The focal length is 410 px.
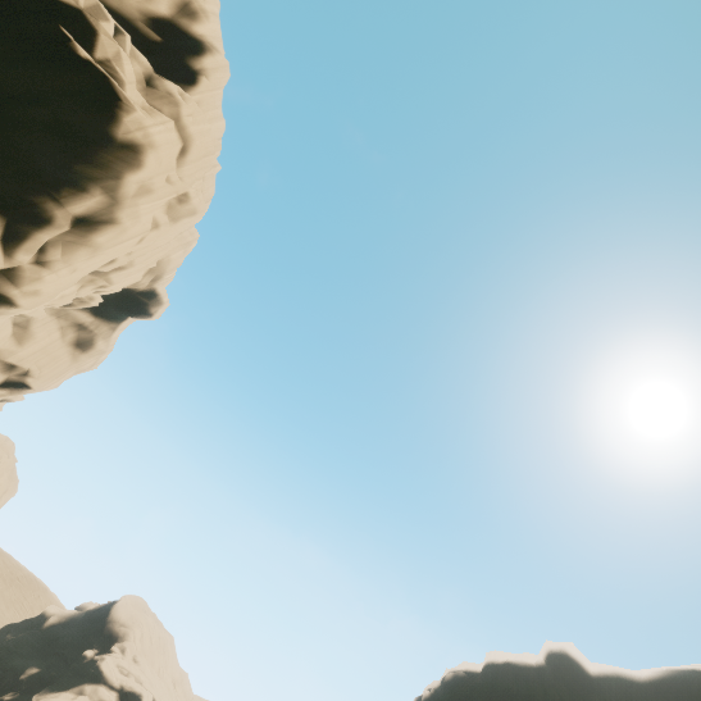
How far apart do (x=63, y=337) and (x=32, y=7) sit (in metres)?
27.4

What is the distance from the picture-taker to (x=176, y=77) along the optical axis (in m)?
26.8

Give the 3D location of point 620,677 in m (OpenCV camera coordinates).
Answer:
(14.81, 17.85, 21.90)

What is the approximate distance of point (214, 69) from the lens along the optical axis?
27.7 metres

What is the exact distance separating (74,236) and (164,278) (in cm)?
1233

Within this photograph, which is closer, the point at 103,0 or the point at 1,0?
the point at 1,0

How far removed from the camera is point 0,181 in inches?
851

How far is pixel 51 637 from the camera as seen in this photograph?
68.0 m

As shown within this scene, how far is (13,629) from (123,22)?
93131 millimetres

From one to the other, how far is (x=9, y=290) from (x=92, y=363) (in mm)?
19970

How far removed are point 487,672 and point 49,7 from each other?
44.3 metres

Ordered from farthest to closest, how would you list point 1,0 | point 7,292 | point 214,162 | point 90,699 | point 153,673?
point 153,673
point 90,699
point 214,162
point 7,292
point 1,0

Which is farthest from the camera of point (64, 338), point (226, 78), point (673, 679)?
point (64, 338)

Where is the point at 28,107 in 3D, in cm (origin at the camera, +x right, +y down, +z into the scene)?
(-1518, -1153, 1989)

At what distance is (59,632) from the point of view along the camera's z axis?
68581 mm

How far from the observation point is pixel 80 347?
4034 centimetres

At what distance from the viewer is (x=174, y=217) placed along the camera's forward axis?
28762mm

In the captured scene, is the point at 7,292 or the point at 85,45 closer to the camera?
the point at 85,45

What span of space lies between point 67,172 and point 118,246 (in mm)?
5611

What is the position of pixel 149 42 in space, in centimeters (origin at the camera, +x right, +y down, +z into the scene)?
(-1196, -1837, 2494)

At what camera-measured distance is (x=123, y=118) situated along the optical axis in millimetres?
21105

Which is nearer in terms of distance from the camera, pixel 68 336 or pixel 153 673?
pixel 68 336

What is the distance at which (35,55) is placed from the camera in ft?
61.4
